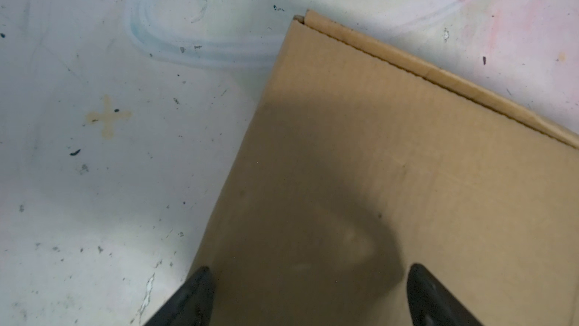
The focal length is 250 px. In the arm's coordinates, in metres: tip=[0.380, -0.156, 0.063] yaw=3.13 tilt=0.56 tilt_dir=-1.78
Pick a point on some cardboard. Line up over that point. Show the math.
Cardboard: pixel (391, 168)
Going straight down, the gripper lands at: (306, 275)
Gap right in the image ≈ 0.037 m
Gap up in the image ≈ 0.037 m
Image right, in the arm's axes = (cos(yaw), sin(yaw)) = (cos(3.13), sin(3.13)) = (-1.000, 0.012)
Image up, in the arm's axes = (-sin(yaw), cos(yaw)) = (-0.012, -1.000)
Move = gap right × image right + gap up × image up = 0.037 × (-1.000, 0.012) + 0.037 × (-0.012, -1.000) = (-0.037, -0.037) m
New position = tip + move = (0.380, -0.156) + (-0.037, -0.037) = (0.343, -0.193) m
Distance to move = √((-0.037)² + (-0.037)²) = 0.052 m
Lined up before moving (within 0.02 m)? 0.052 ≥ 0.02, so no
